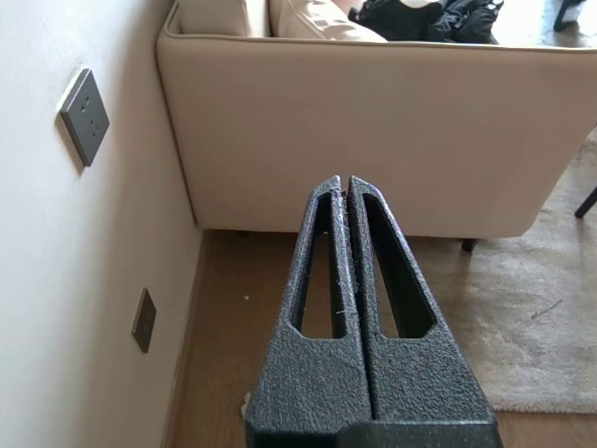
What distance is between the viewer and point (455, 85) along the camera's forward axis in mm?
845

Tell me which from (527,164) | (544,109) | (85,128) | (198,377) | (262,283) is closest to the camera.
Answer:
(85,128)

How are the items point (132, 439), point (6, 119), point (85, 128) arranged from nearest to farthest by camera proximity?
point (6, 119) < point (85, 128) < point (132, 439)

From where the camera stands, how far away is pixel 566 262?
1331 mm

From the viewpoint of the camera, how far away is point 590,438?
1.045 m

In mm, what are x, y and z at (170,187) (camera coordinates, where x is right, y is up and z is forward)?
(-258, 73, 957)

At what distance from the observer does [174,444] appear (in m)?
1.017

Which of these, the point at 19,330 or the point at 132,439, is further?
the point at 132,439

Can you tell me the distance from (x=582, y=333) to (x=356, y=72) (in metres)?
0.908

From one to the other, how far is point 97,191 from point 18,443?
293 millimetres

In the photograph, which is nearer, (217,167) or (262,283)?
(217,167)

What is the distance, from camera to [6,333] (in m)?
0.419

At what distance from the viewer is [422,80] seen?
2.752ft

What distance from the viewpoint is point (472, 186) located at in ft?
3.451

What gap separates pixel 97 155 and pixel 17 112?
0.576ft

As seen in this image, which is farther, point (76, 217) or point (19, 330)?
point (76, 217)

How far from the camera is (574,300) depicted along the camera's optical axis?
1.254 metres

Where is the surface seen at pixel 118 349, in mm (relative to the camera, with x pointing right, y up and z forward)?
(-263, -184, 693)

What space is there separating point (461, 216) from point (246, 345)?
612 mm

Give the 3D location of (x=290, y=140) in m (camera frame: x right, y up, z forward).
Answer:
(-0.017, 0.168, 0.958)

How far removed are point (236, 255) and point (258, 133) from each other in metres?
0.487

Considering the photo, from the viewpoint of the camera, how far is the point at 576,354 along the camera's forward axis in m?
1.161

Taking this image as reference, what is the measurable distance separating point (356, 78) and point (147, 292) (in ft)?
1.710
